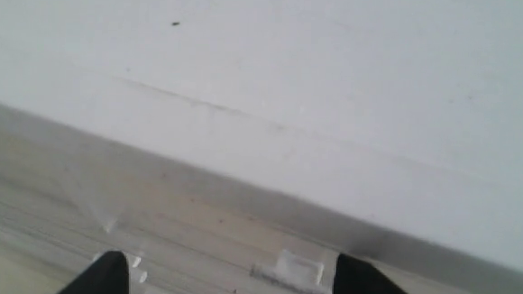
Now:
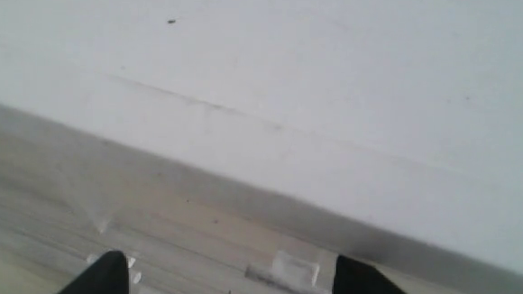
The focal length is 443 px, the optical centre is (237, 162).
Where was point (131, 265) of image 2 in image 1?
[136, 265]
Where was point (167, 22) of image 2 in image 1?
[171, 23]
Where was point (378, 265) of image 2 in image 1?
[377, 263]
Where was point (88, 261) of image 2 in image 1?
[93, 260]
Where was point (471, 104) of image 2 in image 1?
[472, 103]
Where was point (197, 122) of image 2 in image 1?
[200, 123]
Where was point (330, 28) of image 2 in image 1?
[332, 29]
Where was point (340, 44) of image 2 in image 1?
[342, 45]
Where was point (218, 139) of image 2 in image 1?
[222, 140]
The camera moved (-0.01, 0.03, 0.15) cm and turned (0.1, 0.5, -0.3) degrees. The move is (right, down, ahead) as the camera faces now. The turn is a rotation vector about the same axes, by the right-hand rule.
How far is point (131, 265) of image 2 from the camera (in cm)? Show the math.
In image 1: (136, 265)
Lens distortion: small
Without the rotation = (136, 265) rotated by (-0.1, -0.5, 0.3) degrees = (131, 265)
Shift in x = 131 − 131 = 0 px, too small to triangulate
Depth by eye ≈ 22.6 cm
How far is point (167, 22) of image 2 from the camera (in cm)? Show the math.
In image 1: (171, 23)
Lens distortion: small
Without the rotation = (171, 23) rotated by (-0.1, -0.5, 0.3) degrees = (168, 23)
Shift in x = 168 − 167 = 1 px, too small to triangulate
Depth by eye ≈ 14.1 cm
